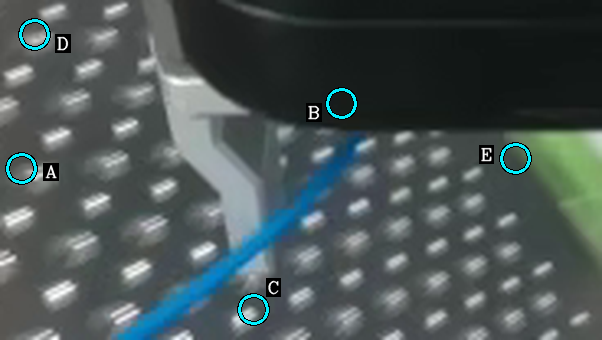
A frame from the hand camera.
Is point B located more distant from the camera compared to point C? No
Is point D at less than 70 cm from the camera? Yes
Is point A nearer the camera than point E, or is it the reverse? Point A
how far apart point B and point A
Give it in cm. 15.9 cm
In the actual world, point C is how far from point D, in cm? 9.2 cm
